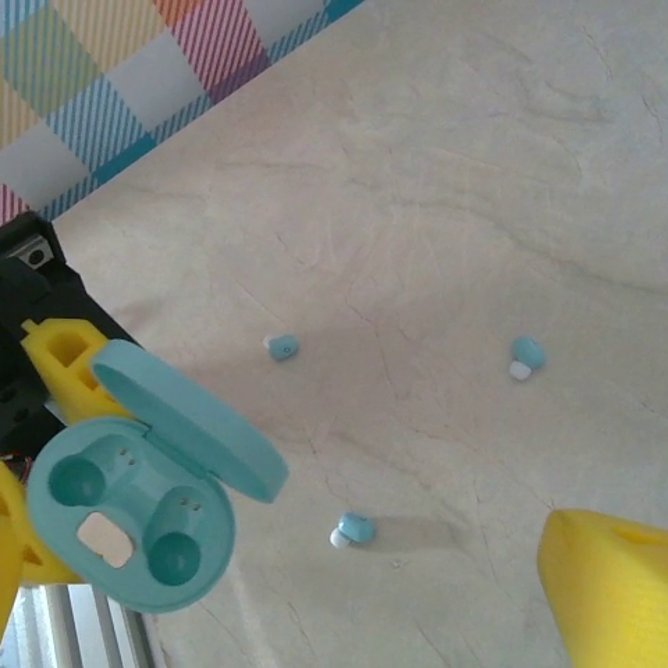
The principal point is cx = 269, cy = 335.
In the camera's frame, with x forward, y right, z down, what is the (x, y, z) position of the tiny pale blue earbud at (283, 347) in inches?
(16.4, 0.4, 0.3)

